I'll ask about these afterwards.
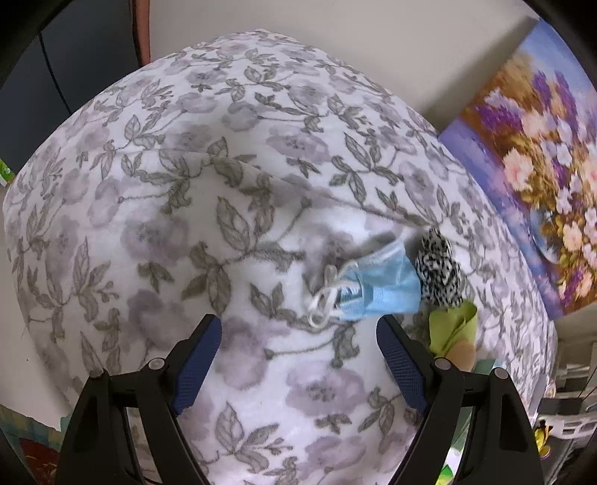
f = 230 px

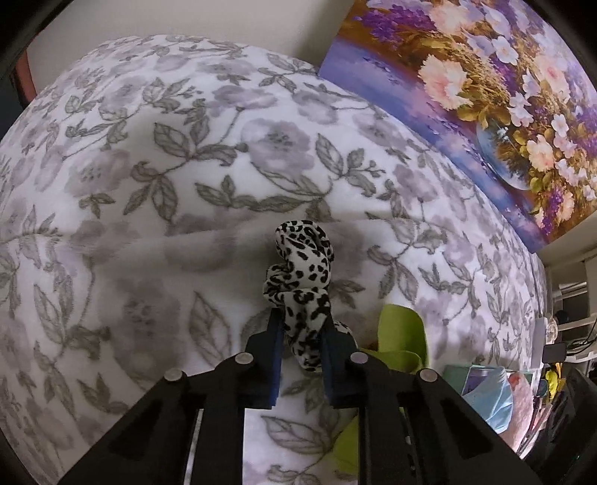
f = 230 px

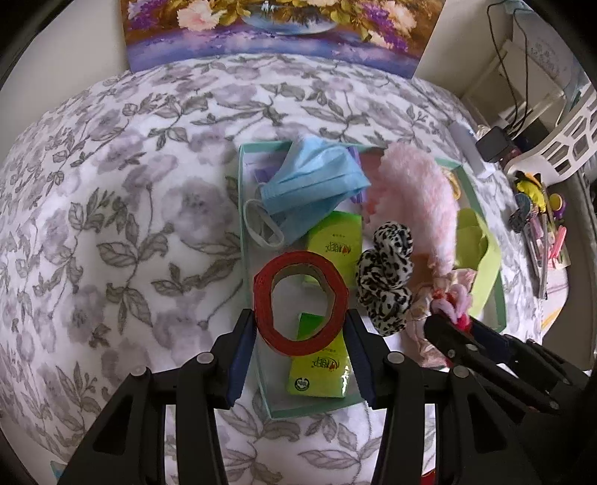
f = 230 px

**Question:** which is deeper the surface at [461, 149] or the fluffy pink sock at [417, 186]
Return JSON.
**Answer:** {"estimate": "surface at [461, 149]"}

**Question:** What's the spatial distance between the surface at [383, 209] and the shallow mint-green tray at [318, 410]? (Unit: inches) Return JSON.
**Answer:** {"estimate_in": 7.1}

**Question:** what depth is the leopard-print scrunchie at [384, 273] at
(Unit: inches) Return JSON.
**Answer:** {"estimate_in": 5.8}

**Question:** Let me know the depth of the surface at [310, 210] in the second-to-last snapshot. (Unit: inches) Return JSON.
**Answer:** {"estimate_in": 7.0}

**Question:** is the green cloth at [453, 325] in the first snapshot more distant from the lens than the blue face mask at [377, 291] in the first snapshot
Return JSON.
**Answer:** {"estimate": true}

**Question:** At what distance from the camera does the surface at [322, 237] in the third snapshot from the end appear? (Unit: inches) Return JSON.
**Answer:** {"estimate_in": 8.6}

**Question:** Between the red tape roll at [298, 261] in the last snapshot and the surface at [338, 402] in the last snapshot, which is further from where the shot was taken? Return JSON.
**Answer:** {"estimate": "surface at [338, 402] in the last snapshot"}

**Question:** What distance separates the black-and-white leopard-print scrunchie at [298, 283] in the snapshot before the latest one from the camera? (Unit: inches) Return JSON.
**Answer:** {"estimate_in": 4.8}

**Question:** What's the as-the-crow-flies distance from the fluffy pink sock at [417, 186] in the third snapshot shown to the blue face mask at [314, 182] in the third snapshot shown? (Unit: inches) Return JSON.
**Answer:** {"estimate_in": 3.6}

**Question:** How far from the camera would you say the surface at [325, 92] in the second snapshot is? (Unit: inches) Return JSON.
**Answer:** {"estimate_in": 9.2}

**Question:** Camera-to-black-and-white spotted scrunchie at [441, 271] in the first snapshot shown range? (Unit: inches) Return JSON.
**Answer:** {"estimate_in": 7.6}

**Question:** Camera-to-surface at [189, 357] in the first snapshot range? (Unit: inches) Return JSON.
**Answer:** {"estimate_in": 3.0}

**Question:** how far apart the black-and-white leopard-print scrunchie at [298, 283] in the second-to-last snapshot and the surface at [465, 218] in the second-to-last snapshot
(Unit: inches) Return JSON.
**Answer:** {"estimate_in": 10.6}

